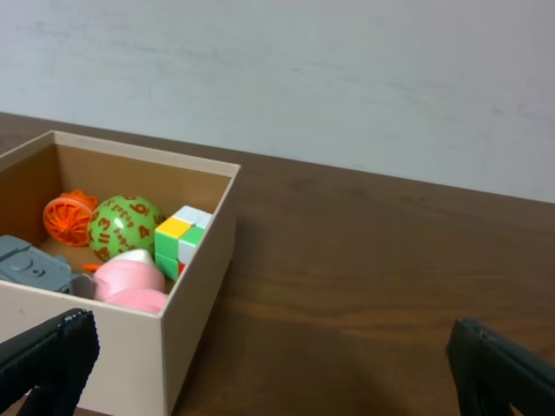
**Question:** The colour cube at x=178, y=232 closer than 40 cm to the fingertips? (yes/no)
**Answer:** Yes.

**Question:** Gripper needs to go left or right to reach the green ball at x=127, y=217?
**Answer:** The green ball at x=127, y=217? left.

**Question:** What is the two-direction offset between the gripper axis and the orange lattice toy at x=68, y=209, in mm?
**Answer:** You'd move 186 mm left and 74 mm down.

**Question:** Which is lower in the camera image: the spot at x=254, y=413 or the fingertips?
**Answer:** In the camera image, the spot at x=254, y=413 appears lower than the fingertips.

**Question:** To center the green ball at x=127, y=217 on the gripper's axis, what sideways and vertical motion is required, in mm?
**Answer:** The alignment correction needed for the green ball at x=127, y=217 in the gripper's own frame is 119 mm left and 66 mm down.

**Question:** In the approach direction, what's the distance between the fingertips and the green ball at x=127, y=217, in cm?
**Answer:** Still 20.6 cm.

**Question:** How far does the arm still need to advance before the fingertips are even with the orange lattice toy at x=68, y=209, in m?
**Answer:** Roughly 0.238 m.

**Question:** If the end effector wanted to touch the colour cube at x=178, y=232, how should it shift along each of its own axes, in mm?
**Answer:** Go 77 mm left, 79 mm down and 203 mm forward.

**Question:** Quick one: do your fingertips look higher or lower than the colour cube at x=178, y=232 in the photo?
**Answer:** The fingertips are lower in the photo.

